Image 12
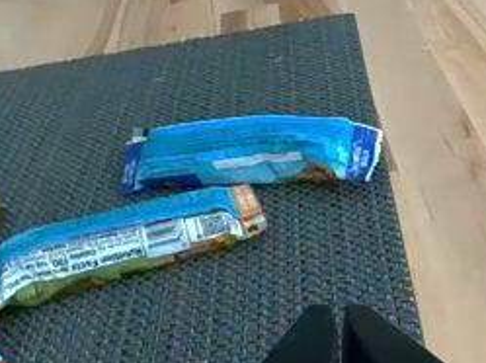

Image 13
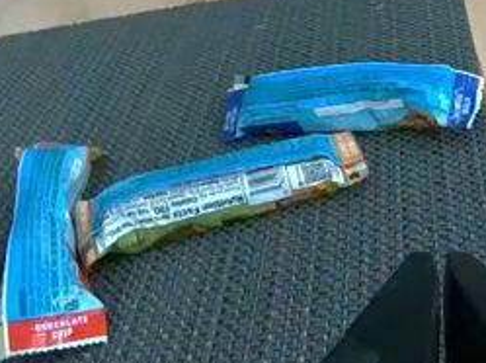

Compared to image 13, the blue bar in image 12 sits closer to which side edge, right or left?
left
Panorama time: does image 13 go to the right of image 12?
no
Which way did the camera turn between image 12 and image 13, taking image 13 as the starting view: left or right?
right
